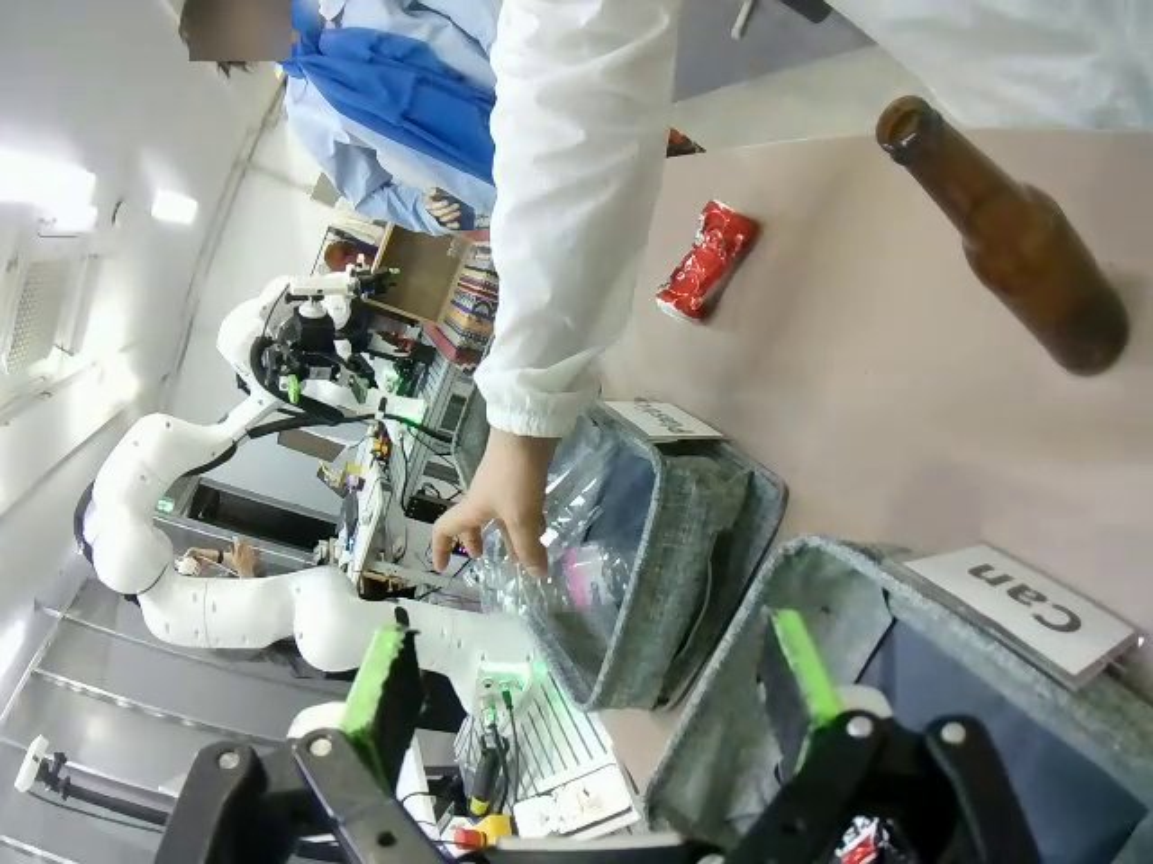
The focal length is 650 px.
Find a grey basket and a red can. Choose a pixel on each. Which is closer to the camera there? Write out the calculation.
Grey basket: at (710, 787), depth ≈ 38.0 cm
Red can: at (726, 233), depth ≈ 58.9 cm
Depths: 38.0 < 58.9
Closer to the camera: grey basket
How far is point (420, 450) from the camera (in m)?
2.50
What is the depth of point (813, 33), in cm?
193.4
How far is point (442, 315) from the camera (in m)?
2.49
